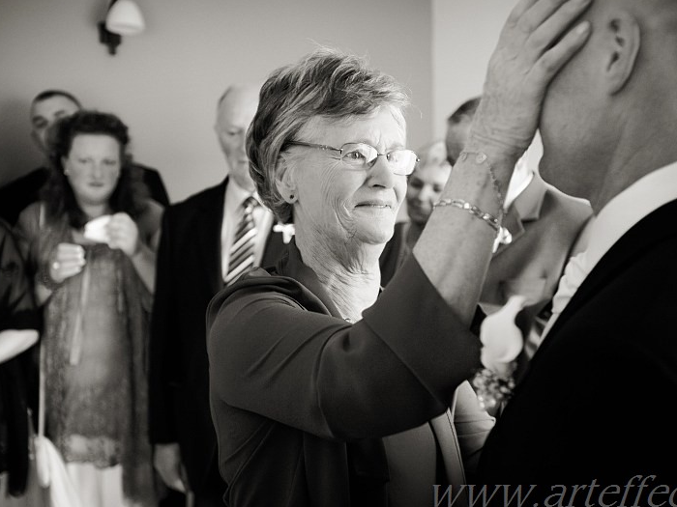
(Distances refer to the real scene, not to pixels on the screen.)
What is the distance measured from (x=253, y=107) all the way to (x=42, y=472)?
174cm

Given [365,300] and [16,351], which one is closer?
[365,300]

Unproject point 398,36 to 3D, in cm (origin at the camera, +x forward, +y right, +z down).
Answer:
(580, 46, -166)

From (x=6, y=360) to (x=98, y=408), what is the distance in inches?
16.5

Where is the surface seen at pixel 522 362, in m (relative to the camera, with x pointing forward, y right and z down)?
(1.84, 0.45, 0.26)

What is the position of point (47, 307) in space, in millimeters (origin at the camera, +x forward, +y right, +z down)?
(3294, -1244, 232)

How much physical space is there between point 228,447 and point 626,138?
0.71 meters

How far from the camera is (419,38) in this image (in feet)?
19.5

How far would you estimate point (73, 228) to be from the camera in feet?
11.0

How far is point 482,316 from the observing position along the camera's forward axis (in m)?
1.66

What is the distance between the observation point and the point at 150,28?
15.0ft

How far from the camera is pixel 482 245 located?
0.78 metres

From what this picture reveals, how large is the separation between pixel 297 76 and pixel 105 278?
2.29 meters

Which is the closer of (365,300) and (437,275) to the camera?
(437,275)

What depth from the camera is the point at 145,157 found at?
460cm

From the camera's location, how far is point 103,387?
10.7ft

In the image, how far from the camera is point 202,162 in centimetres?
481

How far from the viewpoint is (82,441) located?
3238 millimetres

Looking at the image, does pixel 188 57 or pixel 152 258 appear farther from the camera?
pixel 188 57

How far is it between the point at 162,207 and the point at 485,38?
9.38ft

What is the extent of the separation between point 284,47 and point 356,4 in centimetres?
73

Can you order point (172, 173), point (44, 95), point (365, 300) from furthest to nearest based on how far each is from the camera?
point (172, 173), point (44, 95), point (365, 300)

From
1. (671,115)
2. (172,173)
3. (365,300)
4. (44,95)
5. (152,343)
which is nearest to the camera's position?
(671,115)
